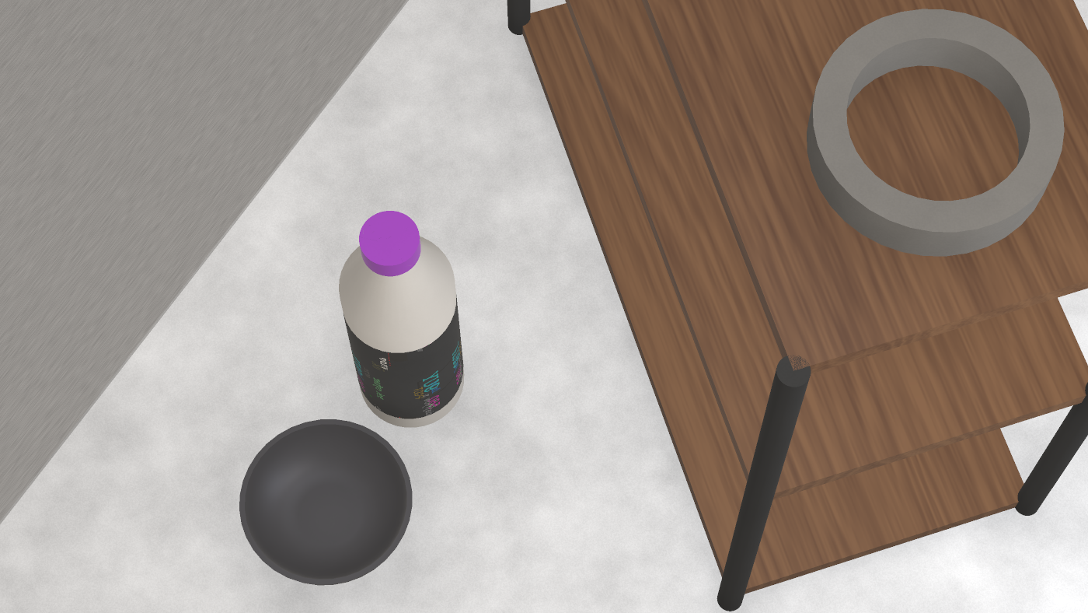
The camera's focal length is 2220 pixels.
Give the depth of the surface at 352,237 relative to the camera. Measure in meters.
1.31 meters
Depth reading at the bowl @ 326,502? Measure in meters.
1.24 meters
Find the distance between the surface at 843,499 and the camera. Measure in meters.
1.24 meters
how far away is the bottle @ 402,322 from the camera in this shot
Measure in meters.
1.13 meters
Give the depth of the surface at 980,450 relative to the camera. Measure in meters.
1.25 meters
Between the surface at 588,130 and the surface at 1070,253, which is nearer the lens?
The surface at 1070,253
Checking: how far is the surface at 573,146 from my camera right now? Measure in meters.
1.32 meters
